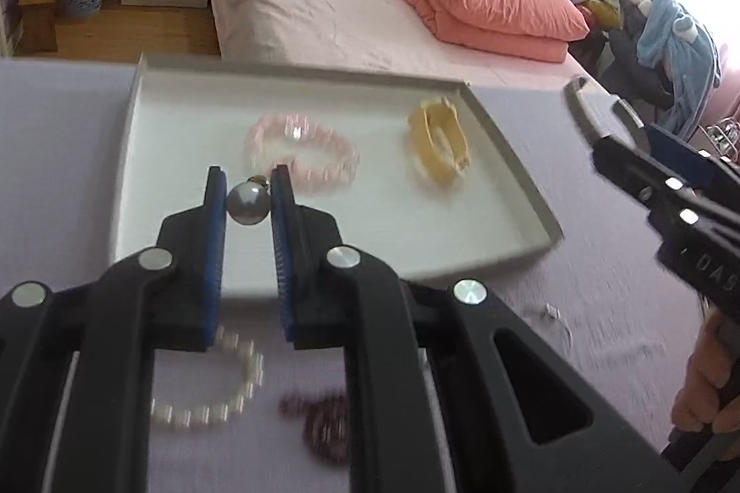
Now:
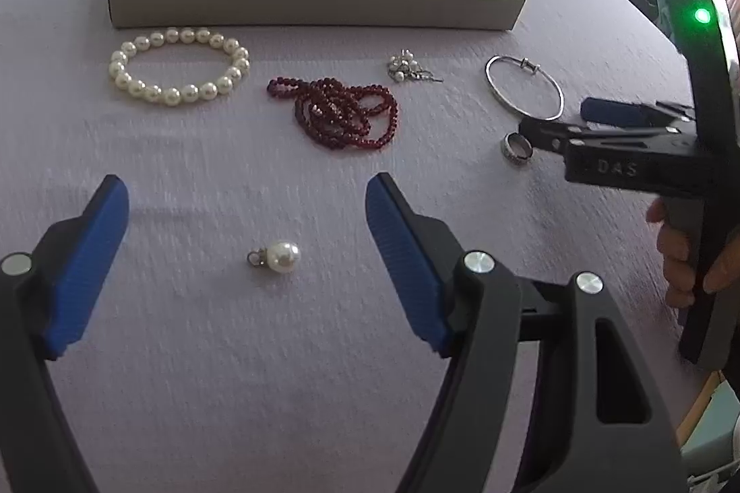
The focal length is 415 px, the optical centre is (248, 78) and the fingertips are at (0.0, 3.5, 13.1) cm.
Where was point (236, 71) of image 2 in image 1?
[250, 390]
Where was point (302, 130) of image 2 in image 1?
[309, 449]
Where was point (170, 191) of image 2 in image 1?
out of view
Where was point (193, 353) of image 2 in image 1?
out of view
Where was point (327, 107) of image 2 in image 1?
[336, 430]
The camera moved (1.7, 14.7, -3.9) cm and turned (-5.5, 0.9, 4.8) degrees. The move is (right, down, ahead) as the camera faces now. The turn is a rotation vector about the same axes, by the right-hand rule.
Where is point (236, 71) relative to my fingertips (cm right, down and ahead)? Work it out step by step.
Match in image 1: (250, 390)
Lens distortion: too large to triangulate
Estimated depth ≈ 22.3 cm
Right of the camera = (x - centre x) * depth / focal length = (236 - 248) * 22.3 / 415 = -0.6 cm
Down from the camera = (y - centre y) * depth / focal length = (71 - 78) * 22.3 / 415 = -0.4 cm
Offset = (right, down, depth) - fingertips = (-0.6, -0.4, 22.3) - (0.0, 3.5, 13.1) = (-0.6, -3.9, 9.2) cm
Would closing now pinch that exact spot? no
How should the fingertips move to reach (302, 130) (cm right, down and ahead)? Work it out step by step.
Match in image 1: (309, 449)
Lens distortion: too large to triangulate
Estimated depth ≈ 20.5 cm
Right of the camera = (x - centre x) * depth / focal length = (302 - 248) * 20.5 / 415 = 2.7 cm
Down from the camera = (y - centre y) * depth / focal length = (130 - 78) * 20.5 / 415 = 2.6 cm
Offset = (right, down, depth) - fingertips = (2.7, 2.6, 20.5) - (0.0, 3.5, 13.1) = (2.7, -0.9, 7.4) cm
Would closing now pinch that exact spot? no
